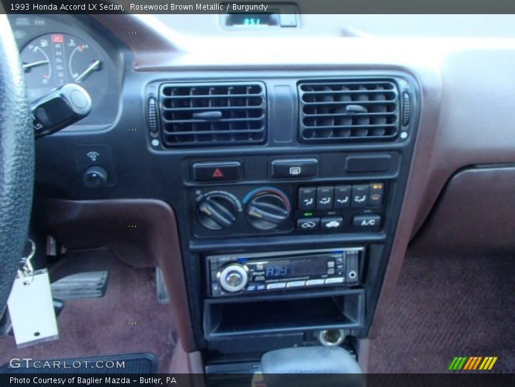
Prompt: Width across the key tag at x=31, y=304, please. Answer in a sentence.
Response: The width across the key tag at x=31, y=304 works out to 4.7 centimetres.

Prompt: Give an estimate of the overall length of the car stereo at x=282, y=271. Answer in a sentence.
Response: From one end to the other, the car stereo at x=282, y=271 is roughly 17.3 centimetres.

Prompt: Please, the length of the key tag at x=31, y=304? Answer in a sentence.
Response: The span of the key tag at x=31, y=304 along its longest direction is 10.7 centimetres.

Prompt: What depth would a depth sensor at the camera report for the open storage tray at x=284, y=313? Answer in a sentence.
Response: From the lens, the open storage tray at x=284, y=313 is about 98.4 centimetres away.

Prompt: From the camera, how far is the climate control panel at x=288, y=208? Answer in a sentence.
Response: Looking through the camera, the climate control panel at x=288, y=208 is about 85.4 centimetres away.

Prompt: Give me a length estimate for the open storage tray at x=284, y=313. Answer in a sentence.
Response: The actual length of the open storage tray at x=284, y=313 is close to 19.6 centimetres.

Prompt: What's the end-to-end length of the climate control panel at x=288, y=208? Answer in a sentence.
Response: The physical length of the climate control panel at x=288, y=208 comes to roughly 20.8 centimetres.

